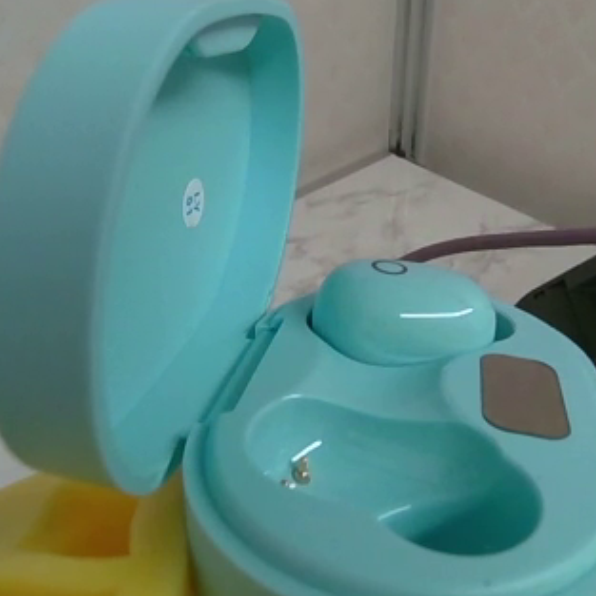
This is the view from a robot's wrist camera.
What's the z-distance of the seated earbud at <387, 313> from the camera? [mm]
The camera is 79 millimetres from the seated earbud at <387, 313>.
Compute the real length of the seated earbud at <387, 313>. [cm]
Around 2.1 centimetres long.
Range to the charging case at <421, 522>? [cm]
Roughly 6.5 centimetres.
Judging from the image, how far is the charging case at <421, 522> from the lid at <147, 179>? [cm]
Estimated: 4.0 centimetres.
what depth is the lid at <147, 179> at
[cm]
Estimated at 7.0 centimetres.
